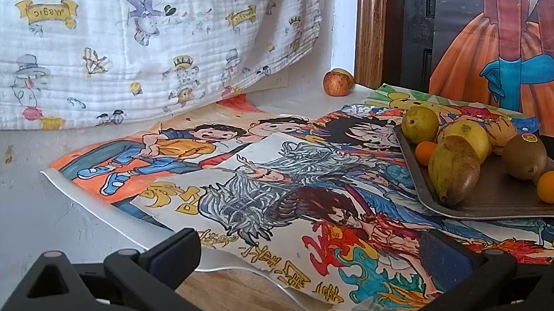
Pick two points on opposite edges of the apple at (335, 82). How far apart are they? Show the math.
Physical size ≈ 7.3 cm
Edge pixels: (323, 82), (354, 82)
Apparent size = 354 - 323 = 31 px
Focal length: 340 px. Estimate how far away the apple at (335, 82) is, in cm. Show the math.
Depth = focal length * physical size / apparent size = 340 * 7.3 / 31 = 80.1 cm
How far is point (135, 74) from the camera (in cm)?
35.7
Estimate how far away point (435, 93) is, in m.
1.021
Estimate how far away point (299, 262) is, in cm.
18.9
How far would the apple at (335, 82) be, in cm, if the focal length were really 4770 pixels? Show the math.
Depth = focal length * physical size / apparent size = 4770 * 7.3 / 31 = 1123.3 cm
